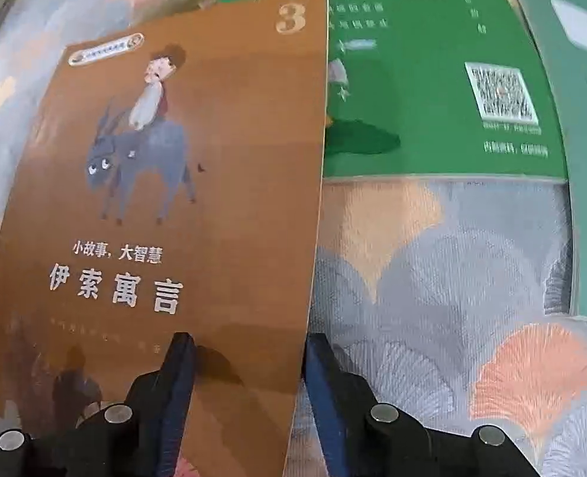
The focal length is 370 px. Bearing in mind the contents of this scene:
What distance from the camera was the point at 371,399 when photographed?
86mm

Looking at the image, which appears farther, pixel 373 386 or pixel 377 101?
pixel 377 101

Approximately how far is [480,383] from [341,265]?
2.60 inches

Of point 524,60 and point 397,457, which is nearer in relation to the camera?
point 397,457

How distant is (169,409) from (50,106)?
6.99 inches

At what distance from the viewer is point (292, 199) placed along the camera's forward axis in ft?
0.41

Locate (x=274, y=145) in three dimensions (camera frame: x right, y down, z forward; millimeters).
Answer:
(-6, -34, 129)

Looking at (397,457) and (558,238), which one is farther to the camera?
(558,238)

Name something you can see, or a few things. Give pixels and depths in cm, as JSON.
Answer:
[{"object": "grey donkey", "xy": [168, 187], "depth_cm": 13.3}, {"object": "QR code", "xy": [502, 94], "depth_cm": 13.0}]

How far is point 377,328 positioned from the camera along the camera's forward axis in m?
0.12

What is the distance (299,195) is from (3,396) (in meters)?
0.17

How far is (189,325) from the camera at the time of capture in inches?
4.72

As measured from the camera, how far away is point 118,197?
13.7cm

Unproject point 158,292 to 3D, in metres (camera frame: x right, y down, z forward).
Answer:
(-0.048, 0.019, 0.124)

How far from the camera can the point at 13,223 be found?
148 mm

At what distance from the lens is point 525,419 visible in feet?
0.33

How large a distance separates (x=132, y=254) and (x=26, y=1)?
14.64 inches

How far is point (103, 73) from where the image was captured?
0.16 m
